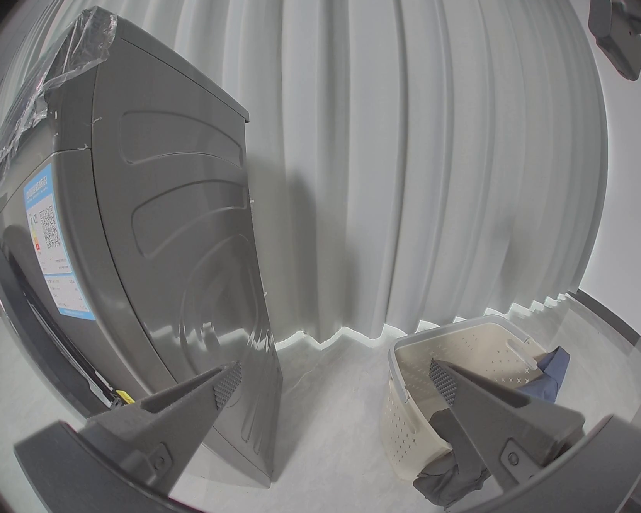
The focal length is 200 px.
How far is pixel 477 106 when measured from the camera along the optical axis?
49.4cm

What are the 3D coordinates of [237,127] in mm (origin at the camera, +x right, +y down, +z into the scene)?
(-163, -252, 339)

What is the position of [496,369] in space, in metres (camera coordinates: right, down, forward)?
(0.501, 0.321, 0.400)

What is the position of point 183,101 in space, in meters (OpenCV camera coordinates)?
(-0.159, -0.179, 0.170)

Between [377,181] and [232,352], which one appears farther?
[377,181]

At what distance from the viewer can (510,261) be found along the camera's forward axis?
0.773 meters

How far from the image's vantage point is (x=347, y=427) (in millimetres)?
491

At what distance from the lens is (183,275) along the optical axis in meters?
0.199

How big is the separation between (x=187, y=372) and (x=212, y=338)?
70 mm

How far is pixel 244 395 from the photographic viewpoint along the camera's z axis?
31.3 cm

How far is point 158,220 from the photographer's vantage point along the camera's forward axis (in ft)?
0.525

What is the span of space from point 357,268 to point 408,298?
0.260 meters

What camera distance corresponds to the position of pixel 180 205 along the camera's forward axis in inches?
7.66

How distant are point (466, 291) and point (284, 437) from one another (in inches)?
38.27

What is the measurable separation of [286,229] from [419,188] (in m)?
0.482

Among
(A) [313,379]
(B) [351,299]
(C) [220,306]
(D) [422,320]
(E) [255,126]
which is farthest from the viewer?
(D) [422,320]

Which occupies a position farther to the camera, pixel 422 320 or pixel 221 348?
pixel 422 320

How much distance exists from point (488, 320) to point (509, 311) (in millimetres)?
803

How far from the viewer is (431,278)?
0.805 meters

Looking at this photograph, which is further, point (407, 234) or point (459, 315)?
point (459, 315)

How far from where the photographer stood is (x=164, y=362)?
147mm

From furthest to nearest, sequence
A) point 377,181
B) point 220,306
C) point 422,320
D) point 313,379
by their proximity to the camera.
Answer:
point 422,320, point 313,379, point 377,181, point 220,306

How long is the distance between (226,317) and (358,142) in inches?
24.27
